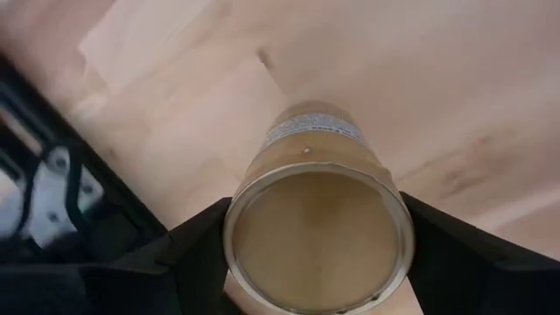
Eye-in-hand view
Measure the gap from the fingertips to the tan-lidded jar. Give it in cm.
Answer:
approx. 2.3 cm
